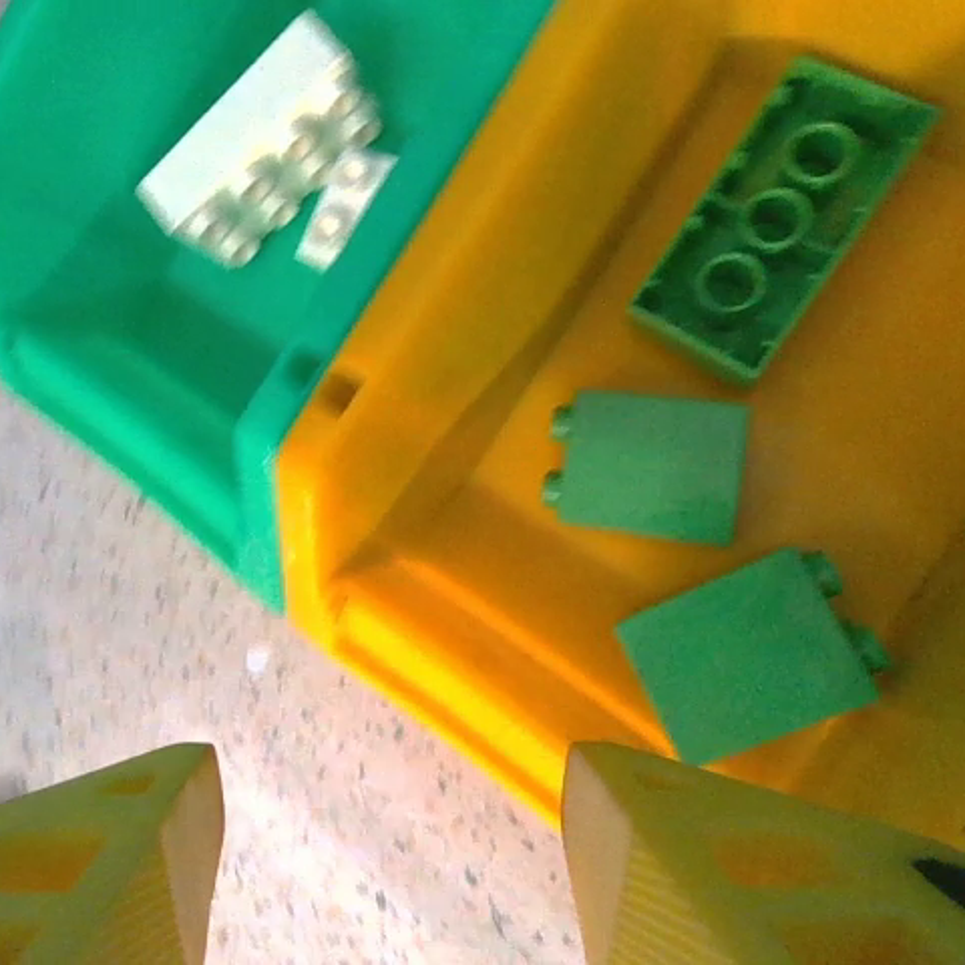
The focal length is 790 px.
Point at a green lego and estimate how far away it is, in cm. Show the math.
Pixel: (793, 196)
Edges: (722, 171), (843, 253)
Apparent size = √((843 - 722)² + (253 - 171)²) = 146 px
Physical size ≈ 3.2 cm
Depth = focal length · physical size / apparent size = 790 · 3.2 / 146 = 17.3 cm
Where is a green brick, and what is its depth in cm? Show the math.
Pixel: (650, 463)
Edges: (565, 453), (740, 476)
Apparent size = √((740 - 565)² + (476 - 453)²) = 177 px
Physical size ≈ 3.8 cm
Depth = focal length · physical size / apparent size = 790 · 3.8 / 177 = 17.0 cm
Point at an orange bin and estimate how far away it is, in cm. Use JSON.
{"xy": [437, 573], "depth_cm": 20.3}
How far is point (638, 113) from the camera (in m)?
0.16
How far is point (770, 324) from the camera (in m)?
0.17
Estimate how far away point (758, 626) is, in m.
0.15
